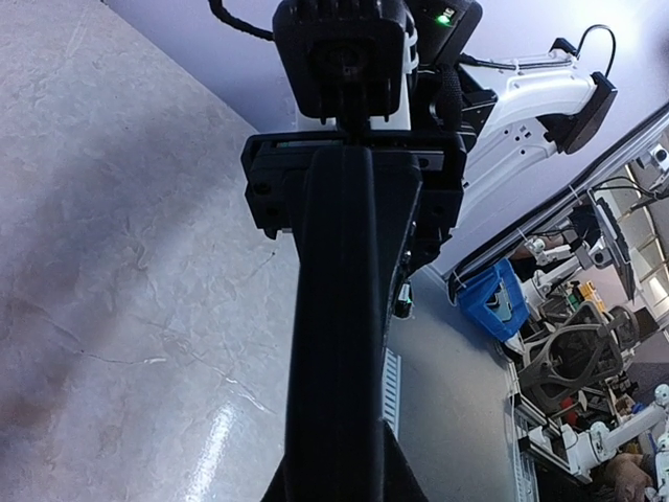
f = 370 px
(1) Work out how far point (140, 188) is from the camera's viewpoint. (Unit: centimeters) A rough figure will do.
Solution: Roughly 35 centimeters.
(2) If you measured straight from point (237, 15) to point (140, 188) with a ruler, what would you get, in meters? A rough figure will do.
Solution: Roughly 0.42 meters.
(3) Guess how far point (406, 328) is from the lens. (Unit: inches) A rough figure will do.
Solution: Roughly 22 inches.
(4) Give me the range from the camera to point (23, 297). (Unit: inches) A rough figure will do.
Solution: Roughly 8 inches.
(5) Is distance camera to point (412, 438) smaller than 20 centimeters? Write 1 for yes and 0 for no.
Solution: 0
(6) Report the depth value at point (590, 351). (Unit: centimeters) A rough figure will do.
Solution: Roughly 178 centimeters.
